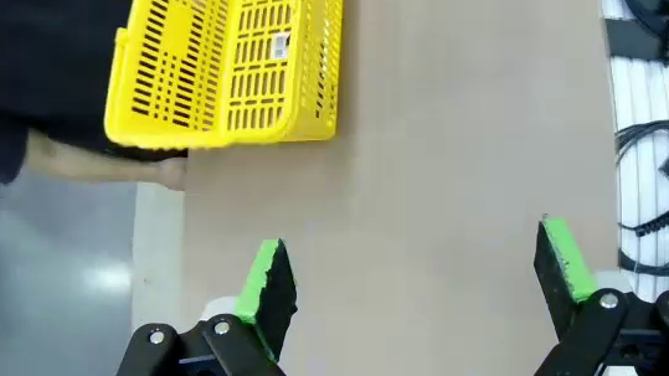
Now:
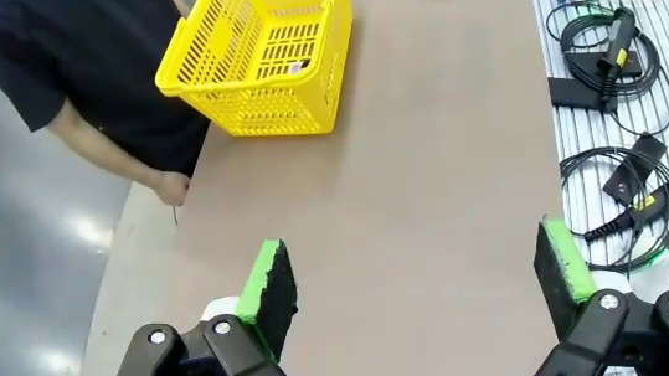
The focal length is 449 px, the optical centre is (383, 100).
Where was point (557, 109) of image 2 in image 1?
[613, 61]
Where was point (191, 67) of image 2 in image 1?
[147, 87]
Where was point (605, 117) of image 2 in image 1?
[666, 74]
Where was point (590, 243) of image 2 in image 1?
[640, 240]
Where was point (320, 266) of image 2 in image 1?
[340, 302]
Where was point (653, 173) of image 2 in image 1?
out of view
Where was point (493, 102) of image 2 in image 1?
[536, 87]
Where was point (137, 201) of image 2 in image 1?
hidden
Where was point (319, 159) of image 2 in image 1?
[323, 170]
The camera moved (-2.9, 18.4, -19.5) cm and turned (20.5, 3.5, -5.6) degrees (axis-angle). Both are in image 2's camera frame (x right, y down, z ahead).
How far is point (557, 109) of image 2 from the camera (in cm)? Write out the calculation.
In image 1: (613, 61)
Lens distortion: too large to triangulate
Depth by eye: about 83.3 cm
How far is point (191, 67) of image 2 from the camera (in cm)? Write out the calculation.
In image 1: (147, 87)
Lens distortion: too large to triangulate
Depth by eye: about 67.1 cm
